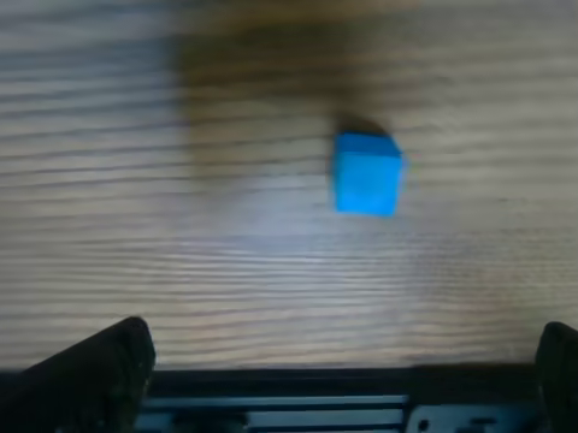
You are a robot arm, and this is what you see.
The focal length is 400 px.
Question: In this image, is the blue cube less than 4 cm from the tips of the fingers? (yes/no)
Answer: no

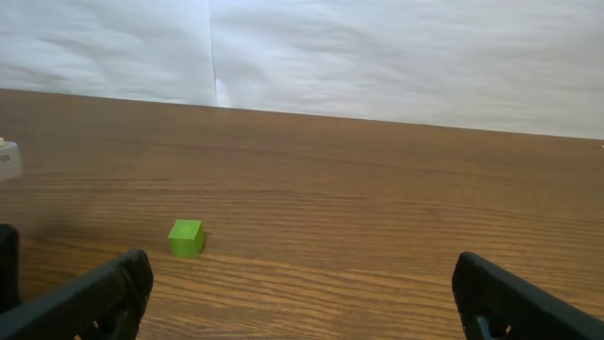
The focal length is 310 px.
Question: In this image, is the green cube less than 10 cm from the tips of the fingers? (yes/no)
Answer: no

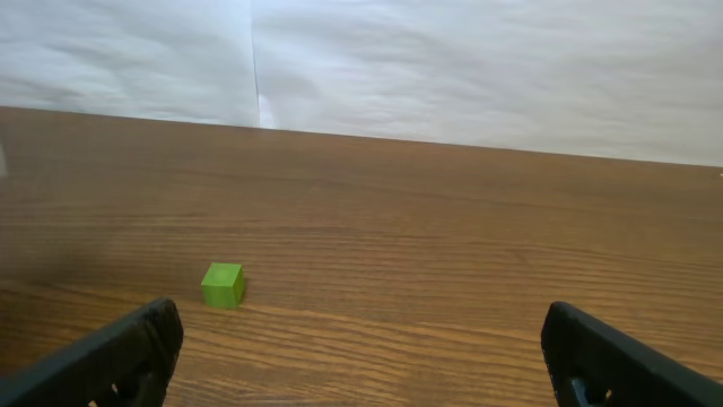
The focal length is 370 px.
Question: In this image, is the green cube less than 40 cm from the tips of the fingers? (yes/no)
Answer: yes

